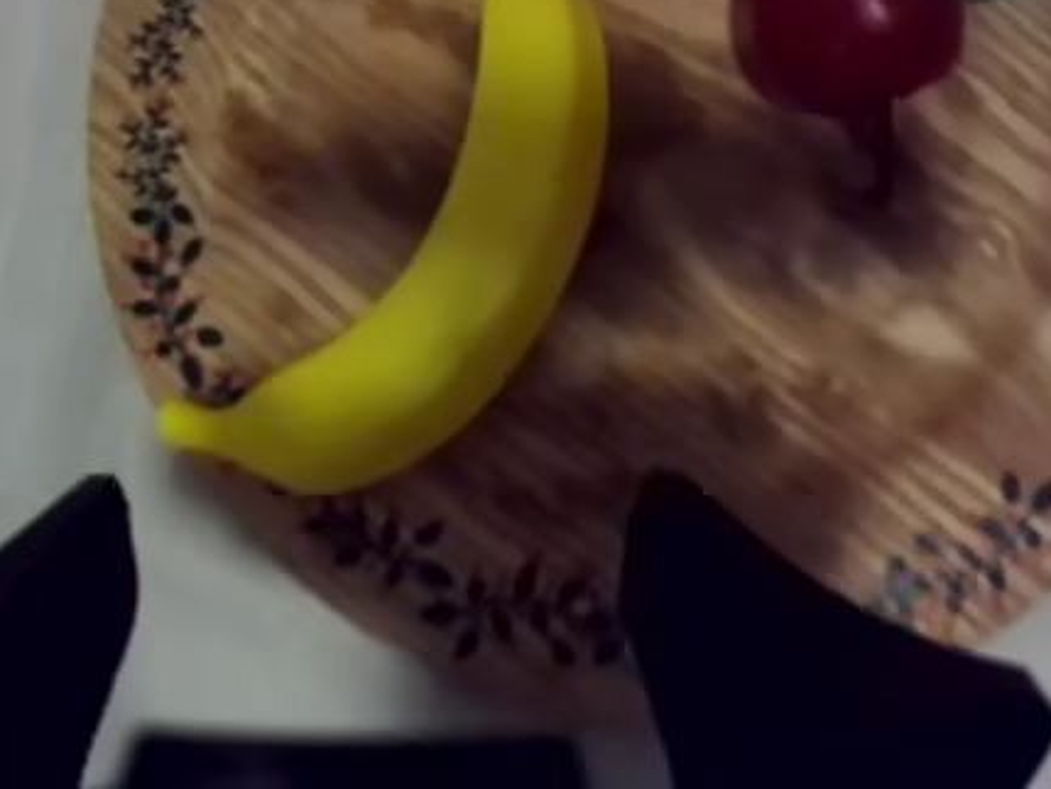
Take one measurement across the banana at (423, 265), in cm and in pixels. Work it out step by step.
Actual span: about 12.6 cm
Edges: (274, 480), (595, 18)
Span in pixels = sqrt((595 - 274)^2 + (480 - 18)^2) = 563 px
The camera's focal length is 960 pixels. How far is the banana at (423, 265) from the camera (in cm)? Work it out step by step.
Distance from the camera = focal length * actual span / span in pixels = 960 * 12.6 / 563 = 21.5 cm
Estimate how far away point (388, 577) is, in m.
0.224
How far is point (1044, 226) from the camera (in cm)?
18.8
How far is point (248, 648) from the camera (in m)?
0.245
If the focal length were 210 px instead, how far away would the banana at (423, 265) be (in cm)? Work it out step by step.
Distance from the camera = focal length * actual span / span in pixels = 210 * 12.6 / 563 = 4.7 cm
